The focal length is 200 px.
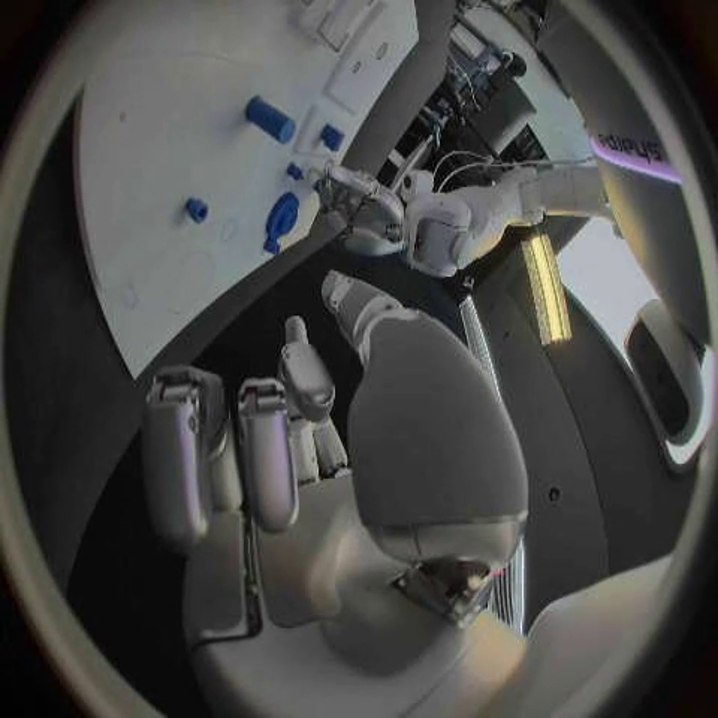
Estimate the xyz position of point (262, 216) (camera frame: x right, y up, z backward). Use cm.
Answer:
(-11.7, 14.9, -22.2)

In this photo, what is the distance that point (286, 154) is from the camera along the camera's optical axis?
17.7cm

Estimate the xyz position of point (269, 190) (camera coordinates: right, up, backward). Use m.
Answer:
(-0.100, 0.163, -0.200)

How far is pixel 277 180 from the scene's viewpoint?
0.20 m

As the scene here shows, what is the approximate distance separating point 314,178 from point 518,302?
2230 mm

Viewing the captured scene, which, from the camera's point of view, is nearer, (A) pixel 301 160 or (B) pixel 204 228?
(B) pixel 204 228

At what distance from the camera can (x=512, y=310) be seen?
1.68 m

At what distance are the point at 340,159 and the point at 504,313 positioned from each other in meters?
2.20

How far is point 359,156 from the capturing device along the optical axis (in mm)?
366

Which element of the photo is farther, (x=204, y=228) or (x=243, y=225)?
(x=243, y=225)

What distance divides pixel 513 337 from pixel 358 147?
194.1 centimetres

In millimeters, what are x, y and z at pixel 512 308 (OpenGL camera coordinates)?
(1649, 421, -1690)

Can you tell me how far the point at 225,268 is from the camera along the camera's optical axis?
0.707 feet

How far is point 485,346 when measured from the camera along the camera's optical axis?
1.83 metres

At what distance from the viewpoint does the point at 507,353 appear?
1.54 metres

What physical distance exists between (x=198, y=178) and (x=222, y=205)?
0.05 m

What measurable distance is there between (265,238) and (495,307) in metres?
2.45

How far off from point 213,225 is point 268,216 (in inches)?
4.11

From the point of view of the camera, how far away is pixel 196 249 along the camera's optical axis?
146 millimetres

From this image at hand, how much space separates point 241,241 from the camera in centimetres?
21.5
